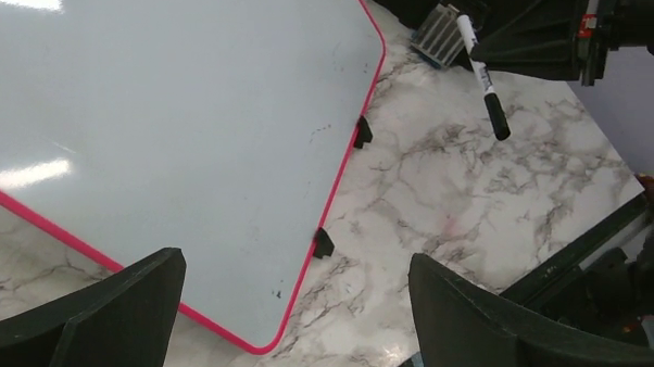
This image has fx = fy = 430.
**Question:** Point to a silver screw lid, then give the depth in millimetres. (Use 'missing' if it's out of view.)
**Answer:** missing

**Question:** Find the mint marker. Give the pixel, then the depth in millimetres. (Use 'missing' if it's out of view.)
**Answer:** missing

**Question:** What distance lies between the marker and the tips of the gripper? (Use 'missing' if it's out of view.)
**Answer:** 300mm

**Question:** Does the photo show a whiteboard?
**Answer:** yes

